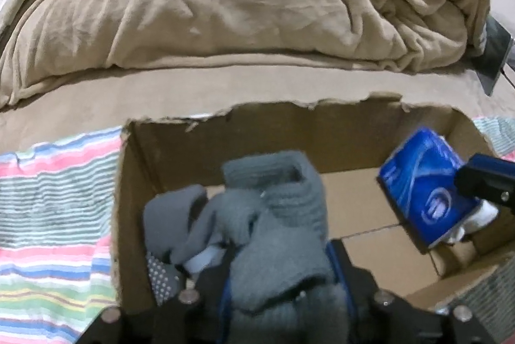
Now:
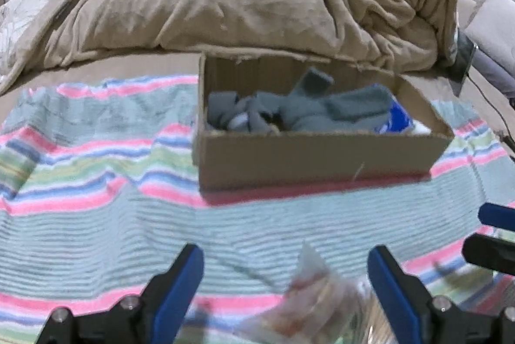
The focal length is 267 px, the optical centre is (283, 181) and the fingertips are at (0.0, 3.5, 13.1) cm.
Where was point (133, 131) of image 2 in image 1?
[71, 230]
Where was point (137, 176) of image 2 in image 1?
[78, 326]
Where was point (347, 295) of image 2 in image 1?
out of view
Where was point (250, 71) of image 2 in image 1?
[215, 132]
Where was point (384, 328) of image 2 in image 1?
out of view
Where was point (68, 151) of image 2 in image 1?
[9, 258]
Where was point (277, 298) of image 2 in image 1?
out of view
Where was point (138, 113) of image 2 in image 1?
[74, 200]
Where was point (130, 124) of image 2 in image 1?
[67, 219]
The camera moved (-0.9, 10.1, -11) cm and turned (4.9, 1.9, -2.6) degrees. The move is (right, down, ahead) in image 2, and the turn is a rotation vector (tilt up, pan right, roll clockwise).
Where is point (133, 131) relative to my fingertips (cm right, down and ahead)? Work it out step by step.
In image 1: (71, 230)
Lens distortion: too large to triangulate
Depth: about 26.0 cm
Right of the camera: about -16.8 cm
Down from the camera: about -5.5 cm
Offset = (right, down, depth) - fingertips = (-16.8, -5.5, 26.0) - (0.0, 3.5, 13.1) = (-16.8, -9.0, 12.9) cm
Between the fingers? no
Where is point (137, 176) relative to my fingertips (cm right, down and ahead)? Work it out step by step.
In image 1: (78, 326)
Lens distortion: too large to triangulate
Depth: about 20.8 cm
Right of the camera: about -12.8 cm
Down from the camera: about -0.4 cm
Offset = (right, down, depth) - fingertips = (-12.8, -0.4, 20.8) - (0.0, 3.5, 13.1) = (-12.8, -3.9, 7.7) cm
Between the fingers? no
